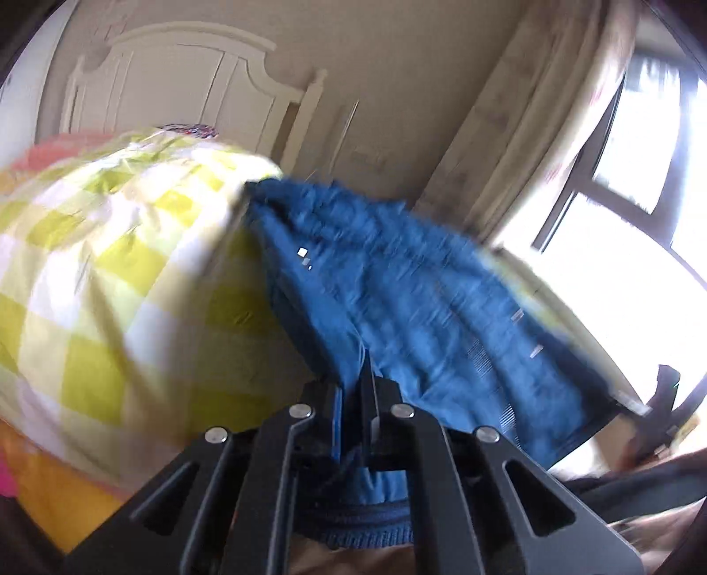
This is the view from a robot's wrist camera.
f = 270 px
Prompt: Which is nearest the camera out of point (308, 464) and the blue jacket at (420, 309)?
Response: Point (308, 464).

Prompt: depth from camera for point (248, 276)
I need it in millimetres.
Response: 265 mm.

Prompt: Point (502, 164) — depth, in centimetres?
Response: 84.9 cm.

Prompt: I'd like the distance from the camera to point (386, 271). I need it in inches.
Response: 13.9 in.

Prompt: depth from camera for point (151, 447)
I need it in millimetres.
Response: 117 mm.

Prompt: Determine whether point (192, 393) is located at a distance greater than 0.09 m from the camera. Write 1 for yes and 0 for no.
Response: 1

